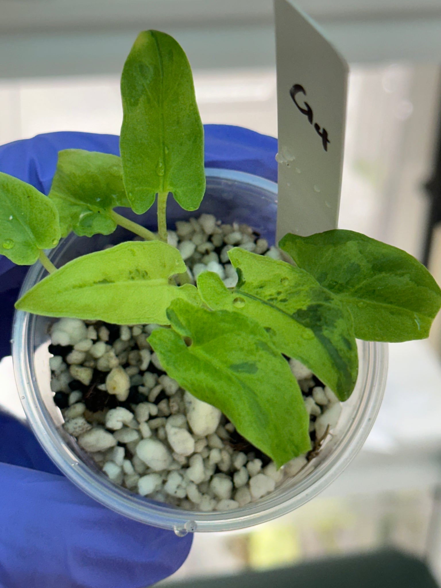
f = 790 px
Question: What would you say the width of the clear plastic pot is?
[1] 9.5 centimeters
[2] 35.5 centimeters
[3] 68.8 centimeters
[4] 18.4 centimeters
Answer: 1

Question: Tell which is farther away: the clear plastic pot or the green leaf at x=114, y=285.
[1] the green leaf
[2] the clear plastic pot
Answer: 2

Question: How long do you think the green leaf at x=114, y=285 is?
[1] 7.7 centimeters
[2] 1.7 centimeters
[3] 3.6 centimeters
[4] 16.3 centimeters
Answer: 3

